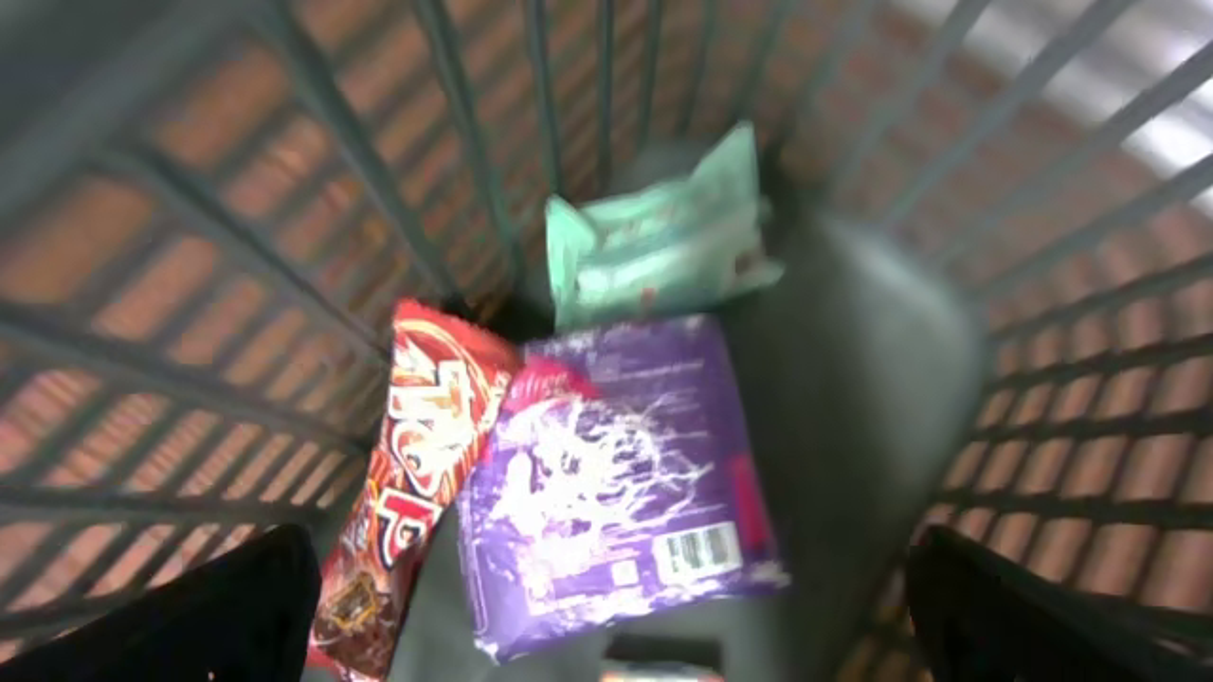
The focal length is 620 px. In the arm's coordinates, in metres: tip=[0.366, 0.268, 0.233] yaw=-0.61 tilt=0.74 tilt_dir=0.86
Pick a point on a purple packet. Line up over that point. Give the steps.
Purple packet: at (616, 482)
Spot straight below the gripper: (574, 536)
Gap right in the picture ≈ 0.017 m
Gap up in the picture ≈ 0.021 m
Picture right, in the arm's axes = (cos(yaw), sin(yaw)) = (cos(-0.61), sin(-0.61)) = (0.820, -0.573)
Picture up, in the arm's axes = (-sin(yaw), cos(yaw)) = (0.573, 0.820)
Move = gap right · picture right + gap up · picture up = 0.017 · (0.820, -0.573) + 0.021 · (0.573, 0.820) = (0.026, 0.007) m
Target = tip + move = (0.366, 0.268) + (0.026, 0.007) = (0.392, 0.275) m
Length of the move = √(0.026² + 0.007²) = 0.027 m
Lined up already (within 0.02 m)? 0.027 ≥ 0.02, so no
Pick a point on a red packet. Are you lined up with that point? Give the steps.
Red packet: at (410, 482)
Spot straight below the gripper: (574, 536)
Gap right in the picture ≈ -0.068 m
Gap up in the picture ≈ 0.021 m
Picture right, in the arm's axes = (cos(yaw), sin(yaw)) = (cos(-0.61), sin(-0.61)) = (0.820, -0.573)
Picture up, in the arm's axes = (-sin(yaw), cos(yaw)) = (0.573, 0.820)
Move = gap right · picture right + gap up · picture up = -0.068 · (0.820, -0.573) + 0.021 · (0.573, 0.820) = (-0.044, 0.056) m
Target = tip + move = (0.366, 0.268) + (-0.044, 0.056) = (0.322, 0.324) m
Length of the move = √((-0.044)² + 0.056²) = 0.071 m
Lined up (within 0.02 m)? 0.071 ≥ 0.02, so no
